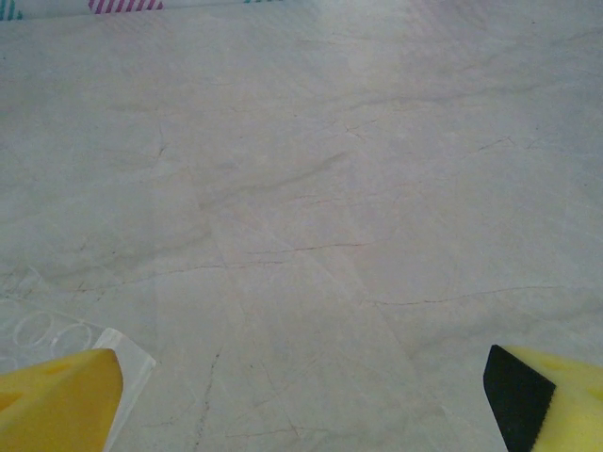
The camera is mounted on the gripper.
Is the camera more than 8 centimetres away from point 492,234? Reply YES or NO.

YES.

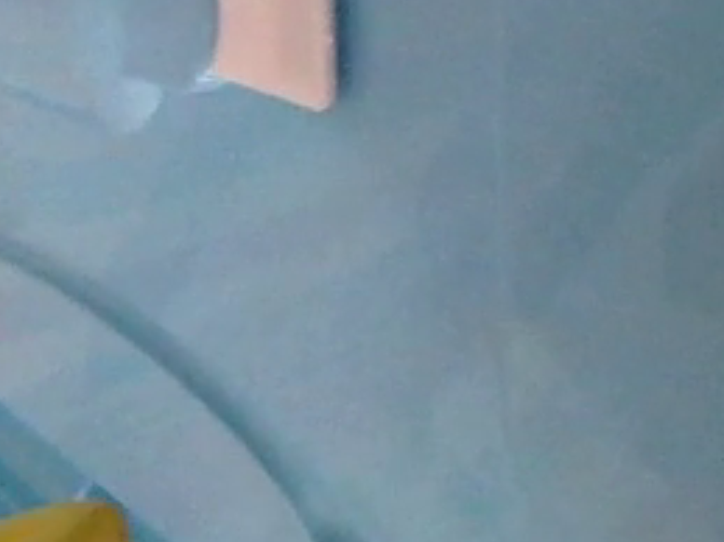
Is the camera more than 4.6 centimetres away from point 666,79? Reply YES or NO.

YES.

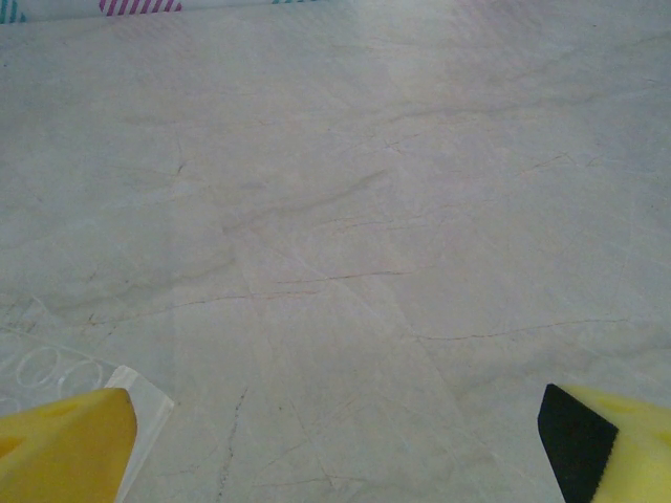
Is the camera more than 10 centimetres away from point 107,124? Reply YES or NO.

YES.

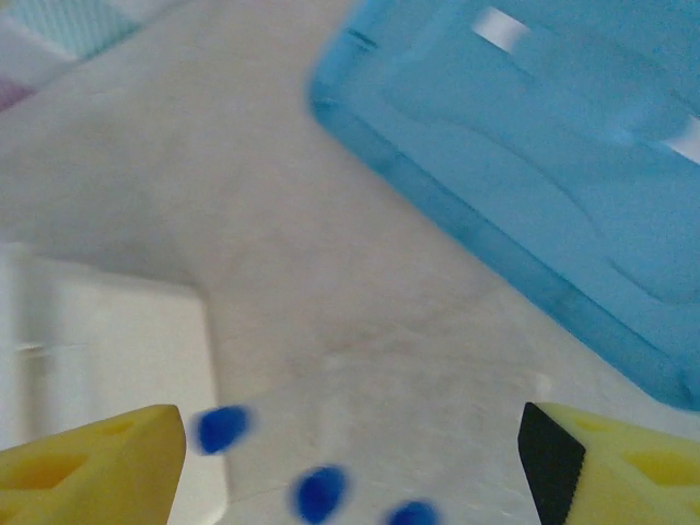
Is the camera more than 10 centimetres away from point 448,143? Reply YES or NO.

YES.

